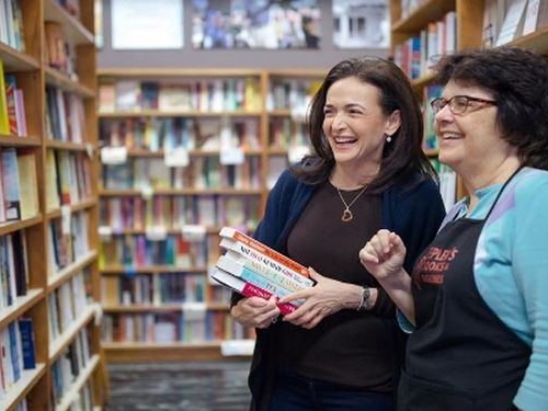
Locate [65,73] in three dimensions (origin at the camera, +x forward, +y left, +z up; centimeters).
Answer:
(340, 102, 64)

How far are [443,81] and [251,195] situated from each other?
414 cm

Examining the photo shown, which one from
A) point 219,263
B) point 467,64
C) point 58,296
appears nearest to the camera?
point 467,64

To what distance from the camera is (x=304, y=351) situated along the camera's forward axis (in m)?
1.74

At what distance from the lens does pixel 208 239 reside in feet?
17.9

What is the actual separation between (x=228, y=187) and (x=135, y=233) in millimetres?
806

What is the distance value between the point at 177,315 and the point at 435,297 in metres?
4.31

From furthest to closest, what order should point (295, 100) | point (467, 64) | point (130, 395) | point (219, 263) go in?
point (295, 100) → point (130, 395) → point (219, 263) → point (467, 64)

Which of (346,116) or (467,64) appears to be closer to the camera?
(467,64)

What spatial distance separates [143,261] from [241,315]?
3.83 m

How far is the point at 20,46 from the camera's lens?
2582mm

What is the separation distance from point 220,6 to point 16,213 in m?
3.59

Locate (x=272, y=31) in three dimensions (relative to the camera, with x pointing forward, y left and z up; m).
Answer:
(5.66, 0.01, 1.42)

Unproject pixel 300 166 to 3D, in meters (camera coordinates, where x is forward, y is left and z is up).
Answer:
(1.90, -0.07, 0.11)

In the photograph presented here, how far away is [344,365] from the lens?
1.70 m

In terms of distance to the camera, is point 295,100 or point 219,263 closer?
point 219,263

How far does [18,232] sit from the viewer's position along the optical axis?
2.56m

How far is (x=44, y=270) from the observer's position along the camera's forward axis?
8.87 ft

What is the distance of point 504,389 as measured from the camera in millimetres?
1234

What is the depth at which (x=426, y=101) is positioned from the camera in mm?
3160

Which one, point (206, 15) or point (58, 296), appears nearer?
point (58, 296)

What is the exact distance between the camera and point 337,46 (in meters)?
5.70

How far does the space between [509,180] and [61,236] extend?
244 cm
